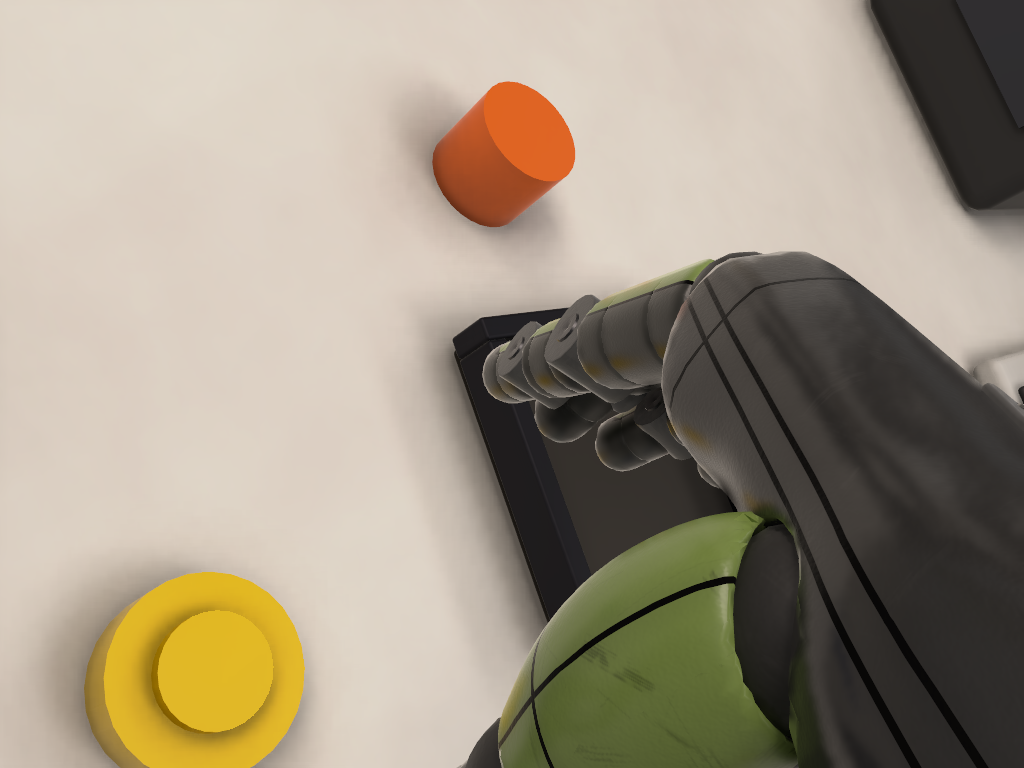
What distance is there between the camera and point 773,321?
0.387ft

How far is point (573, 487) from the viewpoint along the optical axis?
48.3 centimetres

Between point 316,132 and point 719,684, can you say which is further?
point 316,132

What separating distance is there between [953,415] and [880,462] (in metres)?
0.012

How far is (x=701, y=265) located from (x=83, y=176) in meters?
0.328

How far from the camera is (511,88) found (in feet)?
1.648

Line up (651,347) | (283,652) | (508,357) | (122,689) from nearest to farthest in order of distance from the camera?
(651,347)
(508,357)
(122,689)
(283,652)

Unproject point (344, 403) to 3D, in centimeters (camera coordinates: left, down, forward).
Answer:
(7.6, 0.9, 43.0)

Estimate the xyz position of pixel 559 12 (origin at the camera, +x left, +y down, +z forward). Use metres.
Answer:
(-0.032, -0.251, 0.643)

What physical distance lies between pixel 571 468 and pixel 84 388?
0.234 meters

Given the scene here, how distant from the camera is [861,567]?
84 mm

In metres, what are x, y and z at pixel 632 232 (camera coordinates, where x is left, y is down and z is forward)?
(-0.076, -0.096, 0.603)

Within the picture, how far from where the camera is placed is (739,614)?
0.096 metres

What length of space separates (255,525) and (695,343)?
293mm

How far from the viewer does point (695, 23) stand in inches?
29.50

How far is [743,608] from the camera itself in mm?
96

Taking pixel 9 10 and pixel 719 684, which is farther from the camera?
pixel 9 10

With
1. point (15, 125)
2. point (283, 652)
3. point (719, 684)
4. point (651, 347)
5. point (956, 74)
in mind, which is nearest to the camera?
point (719, 684)

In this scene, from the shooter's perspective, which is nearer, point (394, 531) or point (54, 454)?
point (54, 454)

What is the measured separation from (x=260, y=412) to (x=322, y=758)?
14.1 cm

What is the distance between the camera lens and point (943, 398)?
0.328 ft

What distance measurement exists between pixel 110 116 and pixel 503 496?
246 millimetres

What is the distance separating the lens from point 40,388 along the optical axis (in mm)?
354
